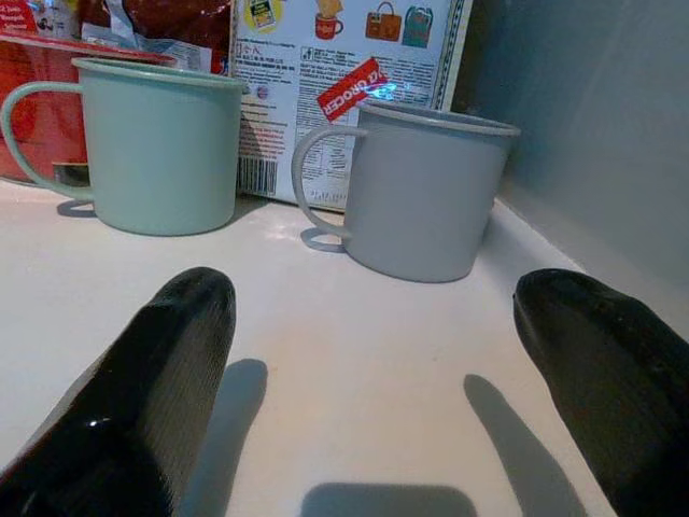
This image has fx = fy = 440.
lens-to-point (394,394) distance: 0.139 meters.
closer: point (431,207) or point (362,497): Point (362,497).
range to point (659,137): 0.142 meters.
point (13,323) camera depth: 0.145 meters.
